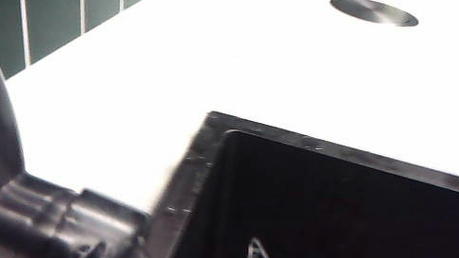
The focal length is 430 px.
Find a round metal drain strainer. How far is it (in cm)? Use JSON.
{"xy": [369, 9], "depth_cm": 80.9}
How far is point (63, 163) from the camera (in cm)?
32.2
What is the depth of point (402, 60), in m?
0.593
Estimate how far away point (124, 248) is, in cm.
15.1
